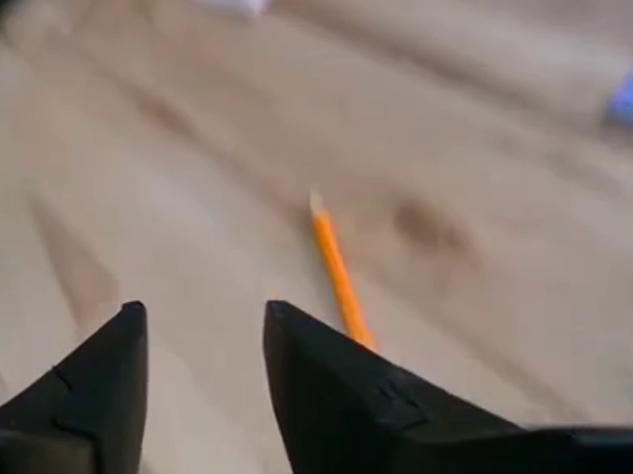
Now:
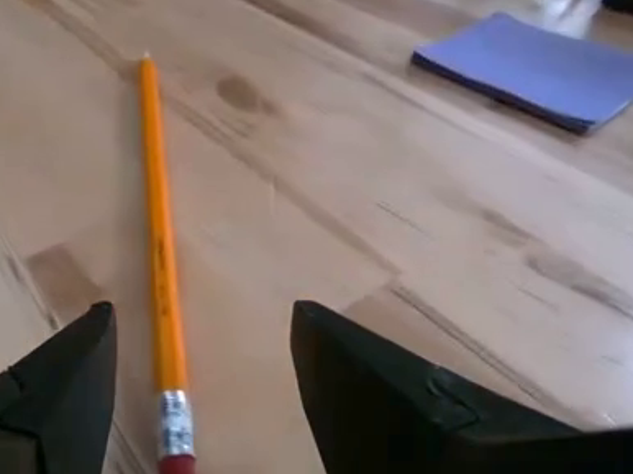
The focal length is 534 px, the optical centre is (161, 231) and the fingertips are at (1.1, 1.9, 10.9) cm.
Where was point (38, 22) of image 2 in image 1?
[191, 161]
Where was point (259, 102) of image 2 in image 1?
[441, 233]
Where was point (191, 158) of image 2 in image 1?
[393, 334]
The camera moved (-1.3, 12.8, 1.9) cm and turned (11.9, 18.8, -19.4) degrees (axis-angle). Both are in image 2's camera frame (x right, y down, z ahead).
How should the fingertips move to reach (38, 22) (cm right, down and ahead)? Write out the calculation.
Same point in image 1: (191, 161)
Lens distortion: small
Without the rotation = (191, 161) rotated by (-11.9, -18.8, 19.4) degrees = (19, 255)
Disparity in y = 255 − 22 = 233 px
Pixels from centre = 255 − 231 = 24 px
Depth = (focal length × move down − pixels from centre × move ahead) ÷ disparity = (534 × 12.8 − 24 × 1.9) ÷ 233 = (6835.2 − 45.6) ÷ 233 = 6789.6 ÷ 233 = 29.1 cm
Right of the camera = (x − centre x) × depth ÷ focal length = (38 − 161) × 29.1 ÷ 534 = -6.7 cm
Down from the camera = (y − centre y) × depth ÷ focal length = (22 − 231) × 29.1 ÷ 534 = -11.4 cm
Offset = (right, down, depth) − fingertips = (-6.7, -11.4, 29.1) − (1.1, 1.9, 10.9) = (-7.8, -13.3, 18.2) cm
Would closing now pinch that exact spot? no
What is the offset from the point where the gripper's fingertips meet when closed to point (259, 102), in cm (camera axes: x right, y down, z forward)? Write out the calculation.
Same point in image 1: (441, 233)
Lens distortion: small
Without the rotation = (441, 233) rotated by (-11.9, -18.8, 19.4) degrees = (220, 398)
Disparity in y = 398 − 102 = 296 px
Pixels from centre = 398 − 231 = 167 px
Depth = (focal length × move down − pixels from centre × move ahead) ÷ disparity = (534 × 12.8 − 167 × 1.9) ÷ 296 = (6835.2 − 317.3) ÷ 296 = 6517.9 ÷ 296 = 22.0 cm
Right of the camera = (x − centre x) × depth ÷ focal length = (259 − 161) × 22.0 ÷ 534 = 4.0 cm
Down from the camera = (y − centre y) × depth ÷ focal length = (102 − 231) × 22.0 ÷ 534 = -5.3 cm
Offset = (right, down, depth) − fingertips = (4.0, -5.3, 22.0) − (1.1, 1.9, 10.9) = (2.9, -7.2, 11.1) cm
Would closing now pinch that exact spot? no
